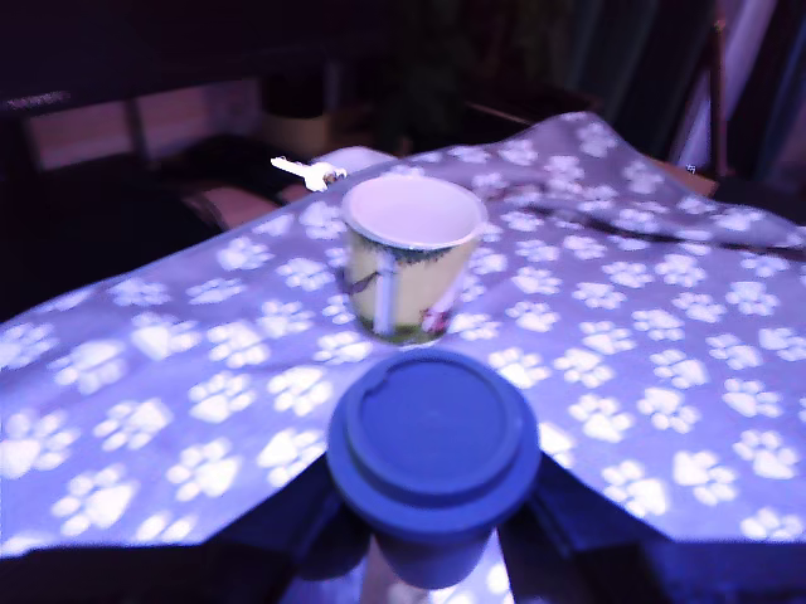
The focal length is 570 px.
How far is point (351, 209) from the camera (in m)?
0.334
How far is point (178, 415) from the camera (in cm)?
29.8
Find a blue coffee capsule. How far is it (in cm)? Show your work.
Position in the image: (433, 441)
Edge pixels: (374, 528), (489, 369)
Size in the image = √((489 - 374)² + (528 - 369)²) = 196 px
Physical size ≈ 3.3 cm
Depth = focal length · physical size / size in the image = 570 · 3.3 / 196 = 9.6 cm
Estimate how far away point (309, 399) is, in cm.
31.3
